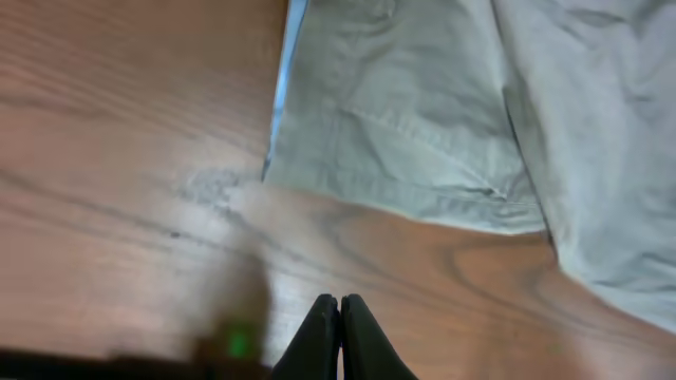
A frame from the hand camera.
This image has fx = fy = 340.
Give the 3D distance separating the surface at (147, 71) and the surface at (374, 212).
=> 0.189 m.
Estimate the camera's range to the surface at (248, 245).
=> 0.269 m.
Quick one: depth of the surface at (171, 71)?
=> 0.222 m.
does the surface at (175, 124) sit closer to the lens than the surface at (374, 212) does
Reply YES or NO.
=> YES.
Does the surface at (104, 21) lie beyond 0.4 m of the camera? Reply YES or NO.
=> NO.
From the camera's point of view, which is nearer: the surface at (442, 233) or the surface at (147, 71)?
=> The surface at (147, 71).
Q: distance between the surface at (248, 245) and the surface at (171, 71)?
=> 0.135 m.
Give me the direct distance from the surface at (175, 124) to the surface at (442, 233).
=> 0.225 m.
